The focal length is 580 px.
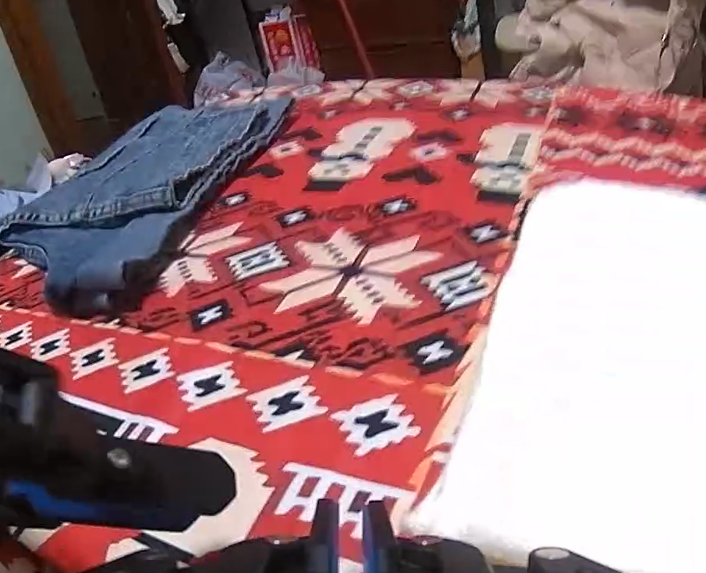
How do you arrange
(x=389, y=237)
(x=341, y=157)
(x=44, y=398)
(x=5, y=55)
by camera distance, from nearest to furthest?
(x=44, y=398) → (x=389, y=237) → (x=341, y=157) → (x=5, y=55)

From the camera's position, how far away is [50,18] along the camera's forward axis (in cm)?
260.7

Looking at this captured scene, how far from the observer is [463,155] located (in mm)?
442

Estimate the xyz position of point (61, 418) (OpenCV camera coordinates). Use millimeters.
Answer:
(-66, 28, 117)

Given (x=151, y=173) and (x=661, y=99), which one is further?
(x=661, y=99)

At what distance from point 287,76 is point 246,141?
60.10 inches

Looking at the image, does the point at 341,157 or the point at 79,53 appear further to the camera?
the point at 79,53

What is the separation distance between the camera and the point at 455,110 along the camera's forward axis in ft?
1.727

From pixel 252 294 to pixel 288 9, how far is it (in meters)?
1.950

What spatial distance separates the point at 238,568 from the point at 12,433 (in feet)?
0.205

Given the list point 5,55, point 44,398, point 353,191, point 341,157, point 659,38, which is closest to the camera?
point 44,398

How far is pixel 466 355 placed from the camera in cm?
26.5

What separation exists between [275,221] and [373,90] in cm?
28.4

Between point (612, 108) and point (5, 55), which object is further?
point (5, 55)

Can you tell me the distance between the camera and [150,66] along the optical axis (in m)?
2.176

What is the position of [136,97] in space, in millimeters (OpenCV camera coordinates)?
(-1018, -932, 2548)

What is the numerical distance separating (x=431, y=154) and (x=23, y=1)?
169.4cm

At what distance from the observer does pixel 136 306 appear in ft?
1.138

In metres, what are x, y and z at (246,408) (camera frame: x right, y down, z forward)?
(-0.050, 0.056, 0.261)

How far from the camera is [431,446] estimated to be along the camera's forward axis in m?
0.227

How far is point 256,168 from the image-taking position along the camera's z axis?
48.5 centimetres

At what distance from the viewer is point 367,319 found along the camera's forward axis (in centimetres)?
29.9
